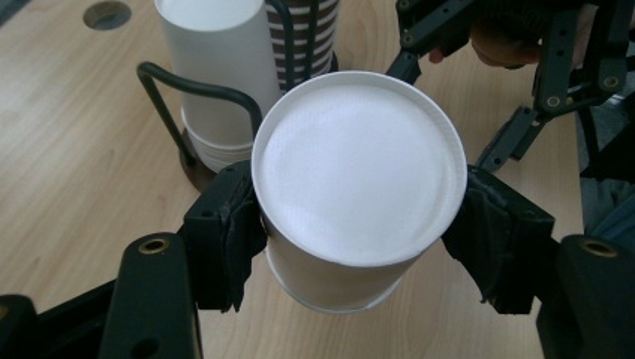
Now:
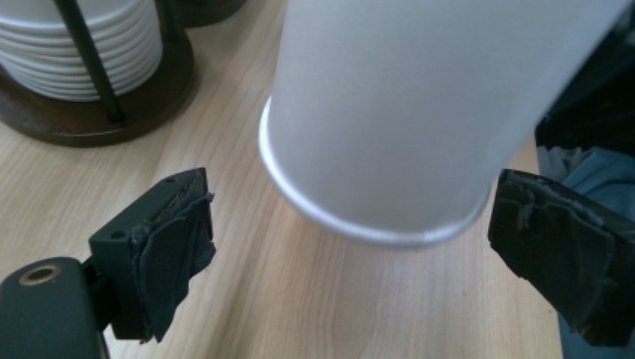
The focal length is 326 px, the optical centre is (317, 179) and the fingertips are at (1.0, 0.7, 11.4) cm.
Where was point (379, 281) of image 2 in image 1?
[440, 297]
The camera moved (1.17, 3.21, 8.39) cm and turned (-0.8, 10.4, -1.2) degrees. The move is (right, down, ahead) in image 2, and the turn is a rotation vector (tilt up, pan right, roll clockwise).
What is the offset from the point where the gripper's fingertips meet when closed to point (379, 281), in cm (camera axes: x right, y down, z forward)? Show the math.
In image 1: (440, 297)
Lens distortion: small
With the camera's turn undone = (440, 297) rotated by (0.8, -10.4, 1.2) degrees = (373, 288)
Shift in y = 288 − 281 = 7 px, too small to triangulate
Depth ≈ 17.6 cm
Right of the camera = (x − centre x) × depth / focal length = (379 − 317) × 17.6 / 326 = 3.3 cm
Down from the camera = (y − centre y) × depth / focal length = (281 − 179) × 17.6 / 326 = 5.5 cm
From the fingertips = (right, down, depth) − fingertips = (3.3, 5.5, 17.6) − (1.0, 0.7, 11.4) = (2.3, 4.8, 6.2) cm
Between the fingers? no
